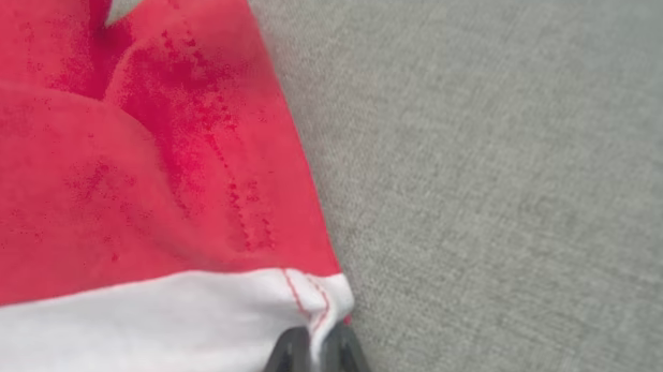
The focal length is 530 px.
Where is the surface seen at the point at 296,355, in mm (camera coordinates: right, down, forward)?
(-6, 29, 87)

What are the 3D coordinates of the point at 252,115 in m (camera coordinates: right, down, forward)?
(-0.019, -0.016, 0.130)

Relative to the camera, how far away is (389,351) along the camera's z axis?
0.101 metres

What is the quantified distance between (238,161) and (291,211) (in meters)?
0.018

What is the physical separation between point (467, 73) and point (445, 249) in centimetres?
5.2

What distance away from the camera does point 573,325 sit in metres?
0.098

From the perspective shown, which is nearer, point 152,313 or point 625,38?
point 152,313

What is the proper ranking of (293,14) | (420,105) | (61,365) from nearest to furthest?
1. (61,365)
2. (420,105)
3. (293,14)

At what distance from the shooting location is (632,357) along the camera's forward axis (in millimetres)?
92

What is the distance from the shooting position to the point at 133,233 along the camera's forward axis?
108 mm

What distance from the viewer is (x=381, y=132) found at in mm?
135

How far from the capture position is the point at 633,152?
119 millimetres

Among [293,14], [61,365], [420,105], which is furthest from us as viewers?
[293,14]

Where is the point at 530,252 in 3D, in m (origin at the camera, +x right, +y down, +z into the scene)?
(0.040, 0.014, 0.108)

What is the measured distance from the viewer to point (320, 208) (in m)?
0.120

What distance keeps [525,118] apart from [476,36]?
1.24 inches

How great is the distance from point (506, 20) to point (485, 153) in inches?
1.80

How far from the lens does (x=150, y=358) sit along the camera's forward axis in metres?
0.099

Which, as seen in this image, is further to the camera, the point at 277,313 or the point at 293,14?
the point at 293,14

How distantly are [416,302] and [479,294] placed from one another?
12 mm

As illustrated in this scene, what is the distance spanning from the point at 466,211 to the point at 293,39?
7.8 centimetres

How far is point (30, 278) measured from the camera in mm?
103

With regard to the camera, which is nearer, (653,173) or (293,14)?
(653,173)
